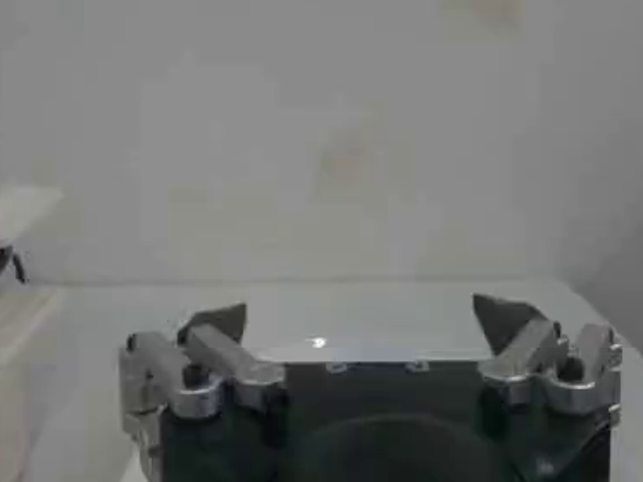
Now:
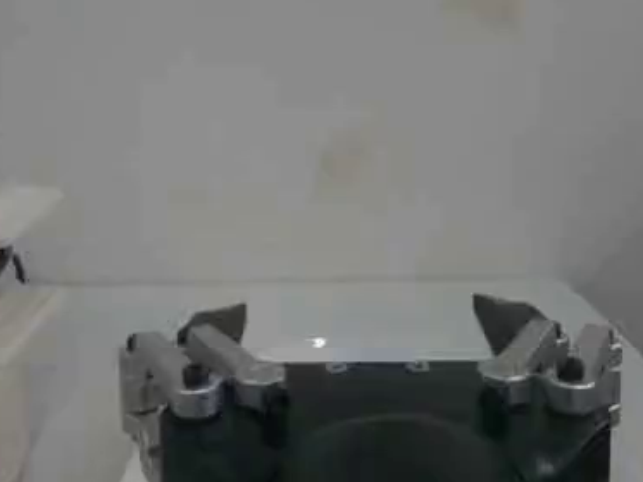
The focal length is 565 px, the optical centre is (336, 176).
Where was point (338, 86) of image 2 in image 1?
[350, 107]
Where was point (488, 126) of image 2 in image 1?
[499, 131]
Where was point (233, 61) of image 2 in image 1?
[249, 92]
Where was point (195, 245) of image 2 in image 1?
[229, 267]
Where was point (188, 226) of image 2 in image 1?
[222, 250]
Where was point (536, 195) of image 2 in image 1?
[555, 194]
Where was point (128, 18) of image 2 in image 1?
[150, 62]
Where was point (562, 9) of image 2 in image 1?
[562, 11]
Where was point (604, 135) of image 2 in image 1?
[617, 129]
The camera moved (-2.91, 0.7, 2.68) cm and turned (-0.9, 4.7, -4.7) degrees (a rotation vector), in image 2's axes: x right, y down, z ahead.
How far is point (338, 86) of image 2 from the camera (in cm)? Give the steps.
Match in image 1: (350, 107)
Lens distortion: small
Without the rotation = (350, 107) rotated by (0.9, -4.7, 4.7) degrees = (310, 97)
Parallax in x = 310 - 338 = -28 px
Pixels from centre = 310 - 336 = -26 px
Depth = (focal length × move right - pixels from centre × move ahead) / parallax = (565 × (-2.91) - (-26) × 2.68) / (-28) = (-1644.15 - (-69.68)) / (-28) = -1574.47 / (-28) = 56.2 cm
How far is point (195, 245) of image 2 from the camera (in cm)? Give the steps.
Match in image 1: (229, 267)
Lens distortion: small
Without the rotation = (229, 267) rotated by (0.9, -4.7, 4.7) degrees = (174, 248)
Parallax in x = 174 - 195 = -21 px
Pixels from centre = 174 - 336 = -162 px
Depth = (focal length × move right - pixels from centre × move ahead) / parallax = (565 × (-2.91) - (-162) × 2.68) / (-21) = (-1644.15 - (-434.16)) / (-21) = -1209.99 / (-21) = 57.6 cm
